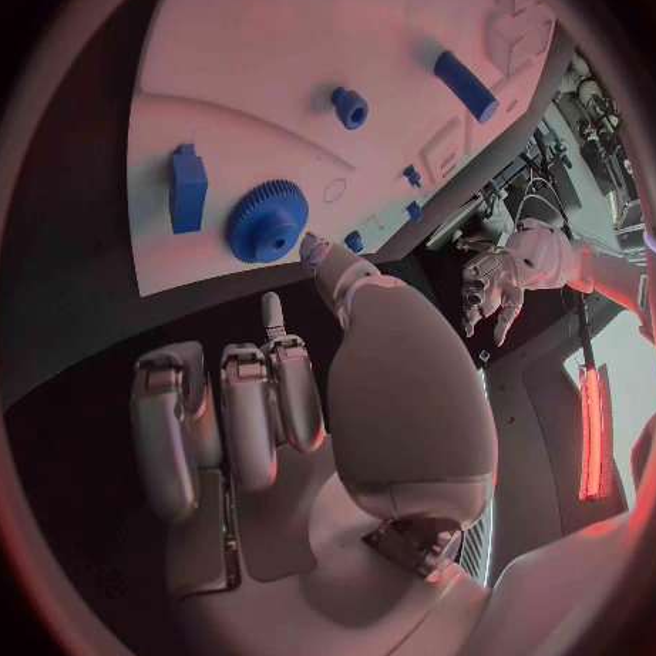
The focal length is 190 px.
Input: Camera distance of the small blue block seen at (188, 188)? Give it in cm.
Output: 5.1
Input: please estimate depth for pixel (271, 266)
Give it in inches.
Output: 8.0
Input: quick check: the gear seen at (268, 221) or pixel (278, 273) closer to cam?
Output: gear seen at (268, 221)
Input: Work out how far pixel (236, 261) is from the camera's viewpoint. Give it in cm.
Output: 14.6
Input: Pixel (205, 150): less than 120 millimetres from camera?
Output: Yes
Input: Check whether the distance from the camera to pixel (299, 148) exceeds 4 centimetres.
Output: Yes
